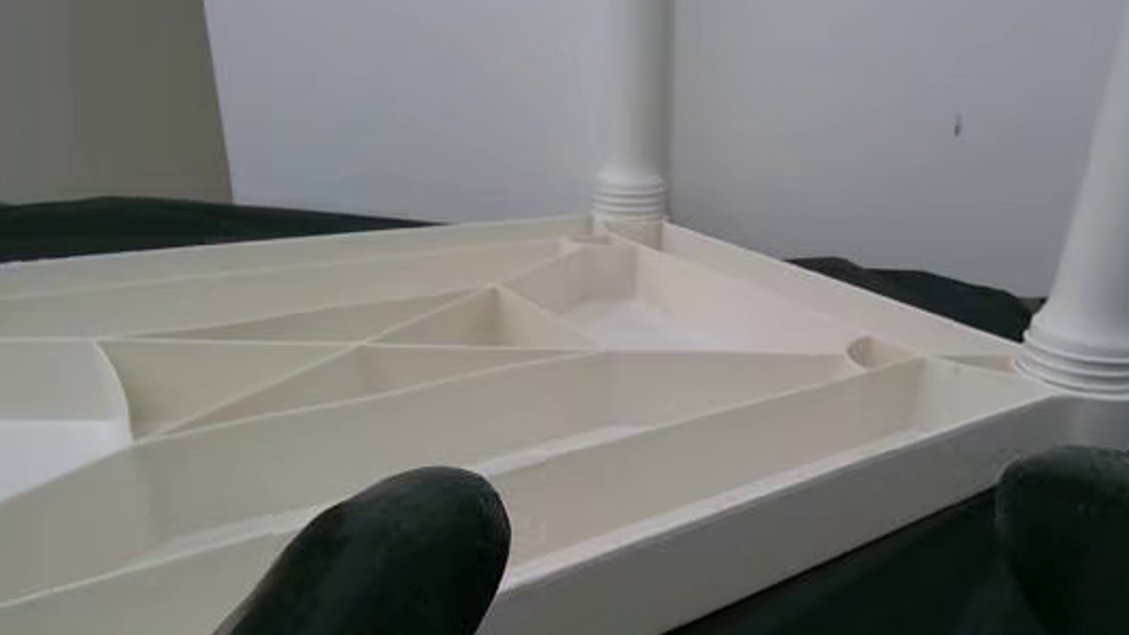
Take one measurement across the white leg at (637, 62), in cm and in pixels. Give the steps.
Real size ≈ 3.7 cm
Endpoints: (605, 61), (667, 63)
Size in pixels = √((667 - 605)² + (63 - 61)²) = 62 px
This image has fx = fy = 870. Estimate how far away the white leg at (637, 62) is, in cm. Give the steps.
Depth = focal length × real size / size in pixels = 870 × 3.7 / 62 = 51.9 cm
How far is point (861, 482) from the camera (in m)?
0.261
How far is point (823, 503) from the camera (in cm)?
25.4
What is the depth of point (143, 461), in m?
0.231
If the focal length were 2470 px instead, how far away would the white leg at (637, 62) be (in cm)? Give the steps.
Depth = focal length × real size / size in pixels = 2470 × 3.7 / 62 = 147.4 cm
